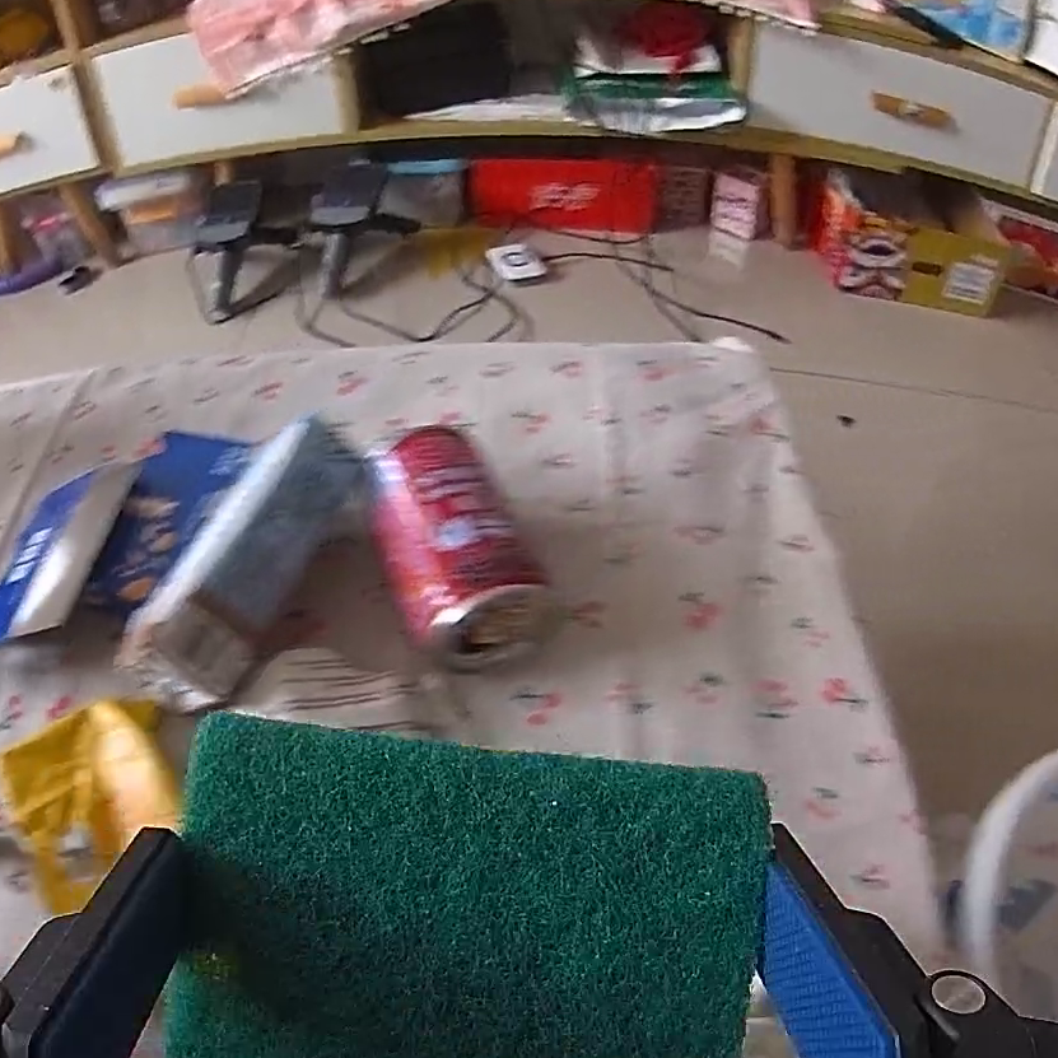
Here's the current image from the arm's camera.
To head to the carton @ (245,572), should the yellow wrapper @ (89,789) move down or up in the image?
Up.
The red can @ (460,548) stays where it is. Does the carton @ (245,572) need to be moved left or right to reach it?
Right.
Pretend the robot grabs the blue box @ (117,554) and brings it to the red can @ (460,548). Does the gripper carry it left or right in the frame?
Right.
